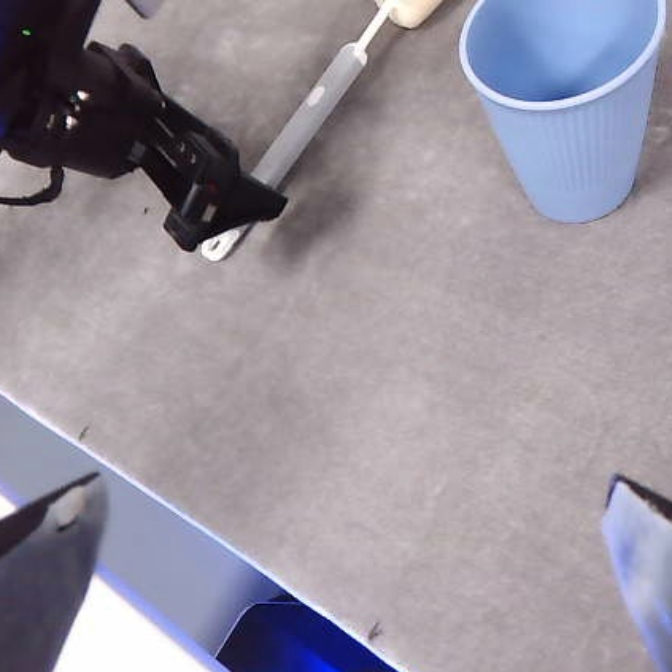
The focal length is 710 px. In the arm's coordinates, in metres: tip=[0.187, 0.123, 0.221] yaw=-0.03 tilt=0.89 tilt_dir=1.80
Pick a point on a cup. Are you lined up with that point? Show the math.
Cup: pixel (558, 46)
Spot straight below the gripper: (501, 629)
Error right in the picture ~ 0.057 m
Error up in the picture ~ 0.236 m
Picture right, in the arm's axes = (cos(yaw), sin(yaw)) = (cos(-0.03), sin(-0.03)) = (1.000, -0.030)
Picture up, in the arm's axes = (-sin(yaw), cos(yaw)) = (0.030, 1.000)
Move = error right * picture right + error up * picture up = 0.057 * (1.000, -0.030) + 0.236 * (0.030, 1.000) = (0.064, 0.234) m
New position = tip + move = (0.187, 0.123) + (0.064, 0.234) = (0.251, 0.357) m
Distance to move = sqrt(0.064**2 + 0.234**2) = 0.243 m
Lined up (within 0.02 m)? 0.243 >= 0.02, so no
